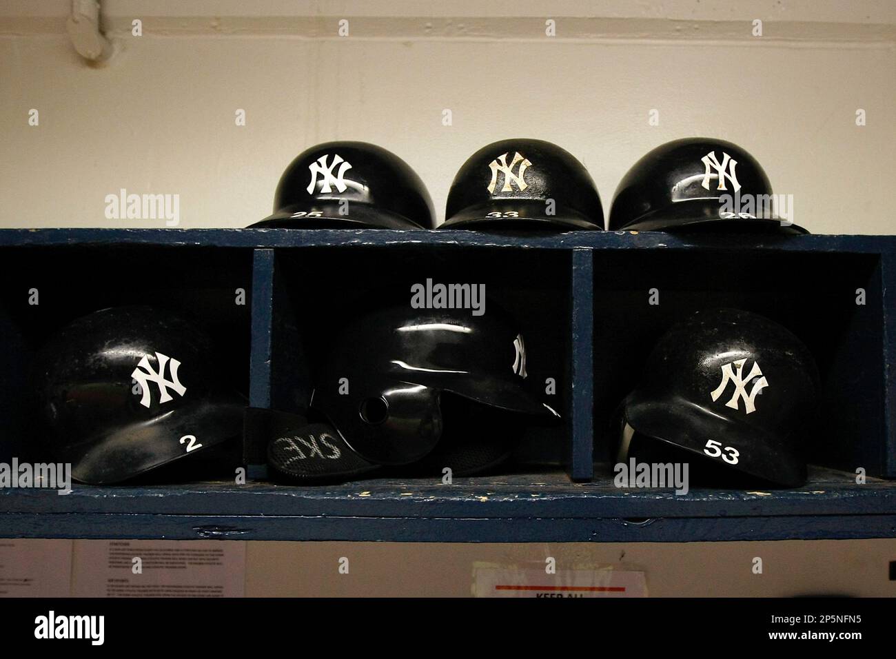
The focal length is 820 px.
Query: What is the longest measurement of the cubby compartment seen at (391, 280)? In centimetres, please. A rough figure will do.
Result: around 37 centimeters
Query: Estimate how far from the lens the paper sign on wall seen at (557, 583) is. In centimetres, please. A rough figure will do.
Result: around 106 centimeters
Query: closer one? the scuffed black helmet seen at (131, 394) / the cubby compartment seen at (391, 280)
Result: the scuffed black helmet
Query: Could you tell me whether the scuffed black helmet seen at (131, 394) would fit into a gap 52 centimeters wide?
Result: yes
